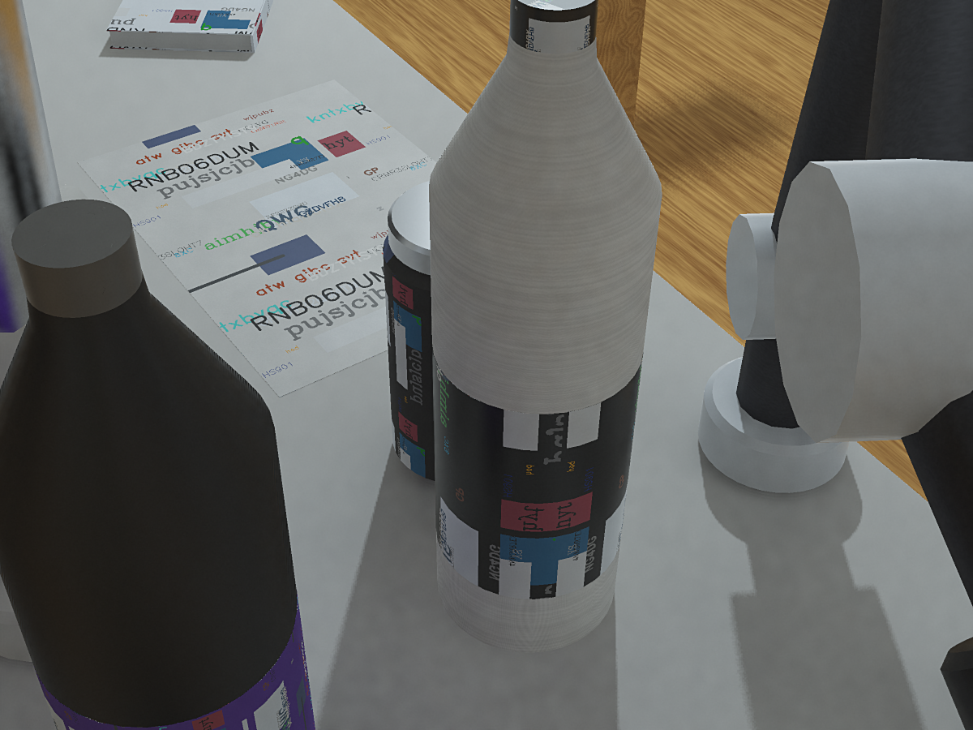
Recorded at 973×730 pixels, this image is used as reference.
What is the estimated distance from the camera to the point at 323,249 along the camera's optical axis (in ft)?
2.79

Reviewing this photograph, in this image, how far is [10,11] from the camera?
42.8 centimetres

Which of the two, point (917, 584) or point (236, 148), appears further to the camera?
point (236, 148)

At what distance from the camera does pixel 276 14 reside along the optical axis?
3.600 feet

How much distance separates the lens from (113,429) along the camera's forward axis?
1.128 ft

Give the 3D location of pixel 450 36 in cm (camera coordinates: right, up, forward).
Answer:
(-7.2, 65.4, 259.0)

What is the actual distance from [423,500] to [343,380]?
0.10 meters

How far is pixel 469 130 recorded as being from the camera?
469 mm

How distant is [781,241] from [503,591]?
0.31 metres

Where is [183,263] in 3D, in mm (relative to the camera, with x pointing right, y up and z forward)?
(-194, 65, 836)

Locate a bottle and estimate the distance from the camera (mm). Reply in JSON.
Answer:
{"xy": [537, 335], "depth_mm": 484}

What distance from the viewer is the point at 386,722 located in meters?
0.58

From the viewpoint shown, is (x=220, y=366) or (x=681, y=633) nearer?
(x=220, y=366)

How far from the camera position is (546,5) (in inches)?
16.98

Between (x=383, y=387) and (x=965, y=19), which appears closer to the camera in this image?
(x=965, y=19)

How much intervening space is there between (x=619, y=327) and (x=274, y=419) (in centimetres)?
29.2

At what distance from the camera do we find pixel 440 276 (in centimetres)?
49.7

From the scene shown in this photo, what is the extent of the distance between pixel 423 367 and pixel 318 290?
201mm
